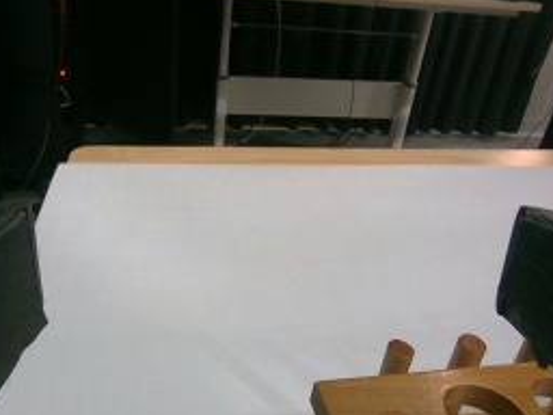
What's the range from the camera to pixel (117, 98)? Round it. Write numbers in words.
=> one hundred eighty-six centimetres
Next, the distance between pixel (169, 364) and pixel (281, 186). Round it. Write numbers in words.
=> twenty-four centimetres
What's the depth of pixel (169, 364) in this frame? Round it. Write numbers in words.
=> twenty-four centimetres
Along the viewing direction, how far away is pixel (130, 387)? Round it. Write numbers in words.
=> twenty-three centimetres
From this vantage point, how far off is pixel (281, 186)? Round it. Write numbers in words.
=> forty-five centimetres
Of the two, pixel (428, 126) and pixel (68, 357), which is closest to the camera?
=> pixel (68, 357)
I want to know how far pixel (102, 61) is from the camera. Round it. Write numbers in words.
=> one hundred eighty-five centimetres
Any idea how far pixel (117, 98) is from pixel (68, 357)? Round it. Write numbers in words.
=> one hundred eighty centimetres
